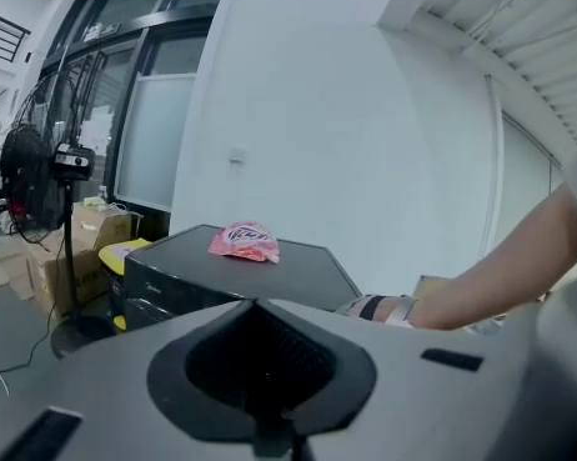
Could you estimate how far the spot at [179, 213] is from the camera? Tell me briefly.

The distance from the camera to the spot at [179, 213] is 1047 millimeters.

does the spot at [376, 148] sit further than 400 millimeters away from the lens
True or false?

true

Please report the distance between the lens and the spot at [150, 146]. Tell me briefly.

The spot at [150, 146] is at a depth of 1251 millimeters.

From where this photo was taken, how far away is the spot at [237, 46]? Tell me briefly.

Seen from the camera, the spot at [237, 46] lies at a depth of 839 millimeters.

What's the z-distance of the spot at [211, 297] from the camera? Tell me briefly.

The camera is separated from the spot at [211, 297] by 354 millimeters.

